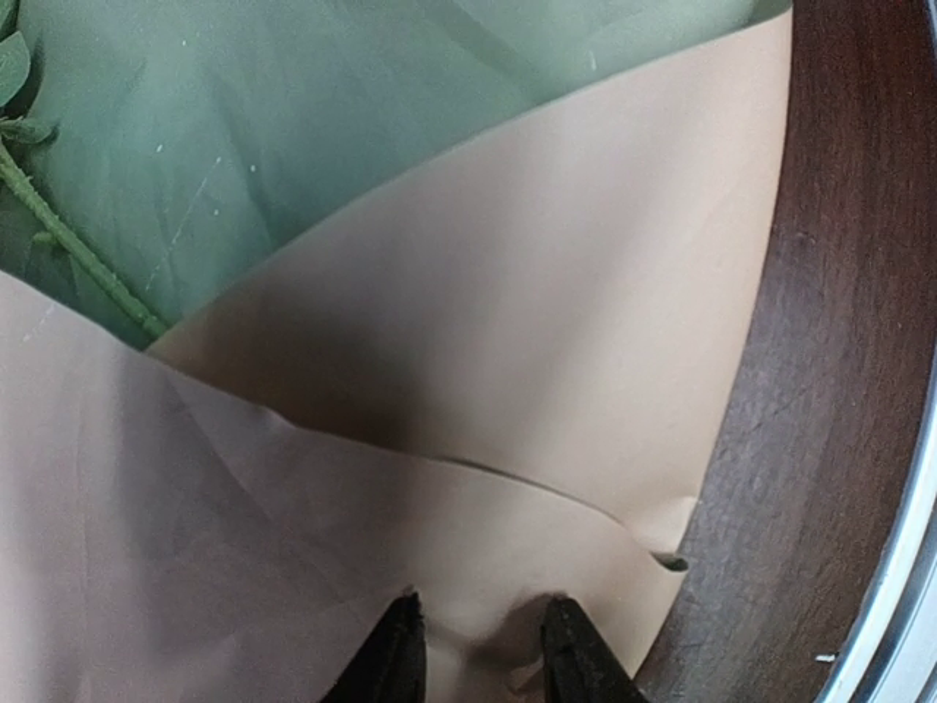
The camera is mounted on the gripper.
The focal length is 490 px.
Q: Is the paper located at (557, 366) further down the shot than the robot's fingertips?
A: No.
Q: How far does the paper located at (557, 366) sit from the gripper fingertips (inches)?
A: The paper located at (557, 366) is 2.1 in away.
